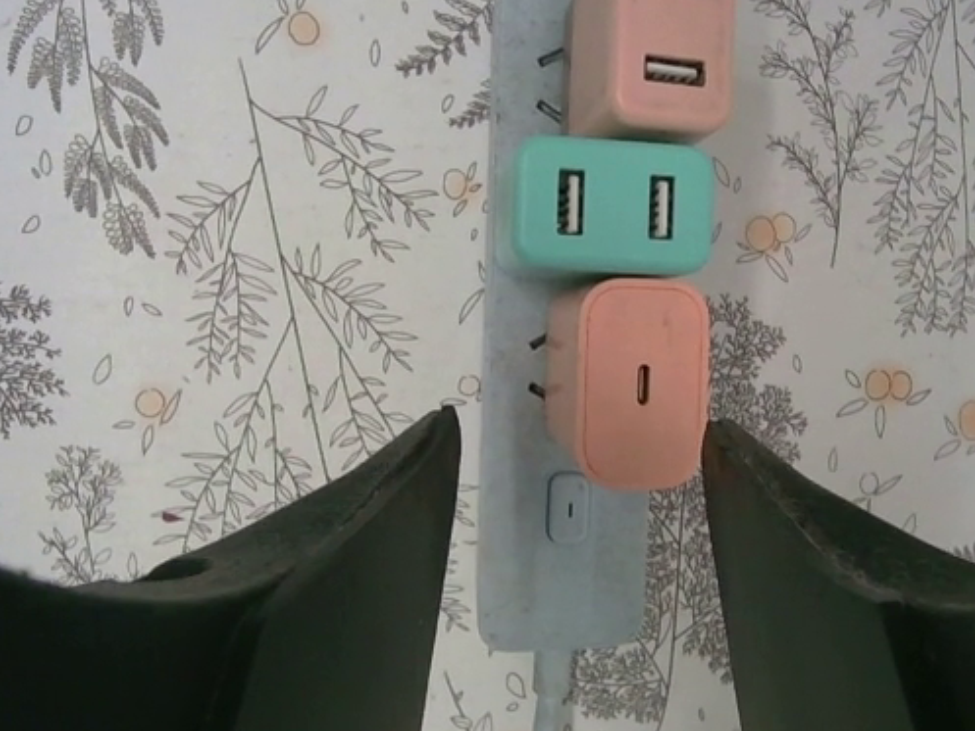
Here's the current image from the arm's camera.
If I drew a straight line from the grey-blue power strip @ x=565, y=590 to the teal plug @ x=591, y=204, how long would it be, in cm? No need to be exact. 10
